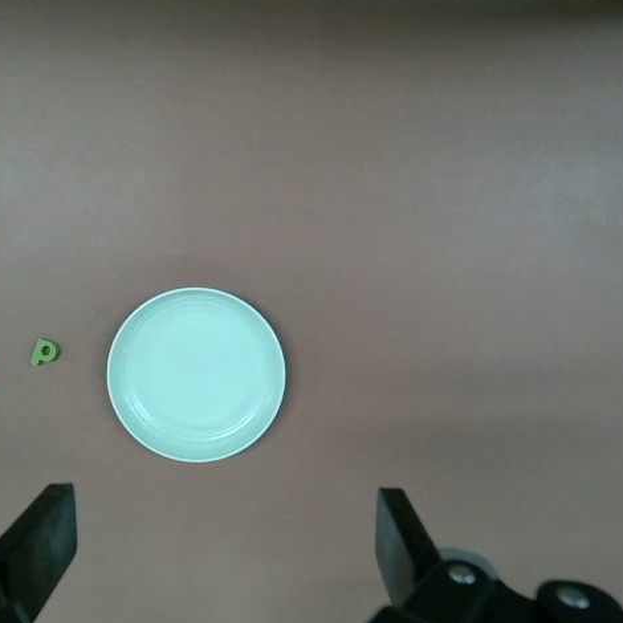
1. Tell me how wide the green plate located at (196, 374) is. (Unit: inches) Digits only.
7.8
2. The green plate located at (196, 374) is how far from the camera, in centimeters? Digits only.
59.4
